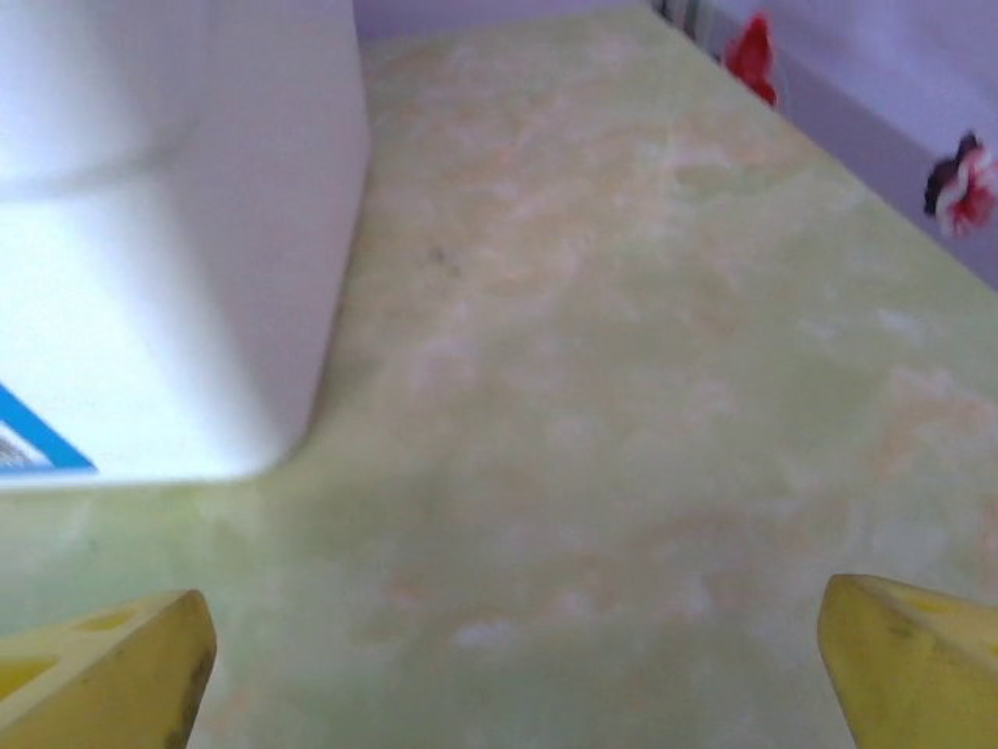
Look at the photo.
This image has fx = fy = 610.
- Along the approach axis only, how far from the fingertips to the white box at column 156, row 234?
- 4 cm.
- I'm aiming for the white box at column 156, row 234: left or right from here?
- Left.
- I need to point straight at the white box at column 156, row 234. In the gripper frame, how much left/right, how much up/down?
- Left: 6 cm; up: 5 cm.
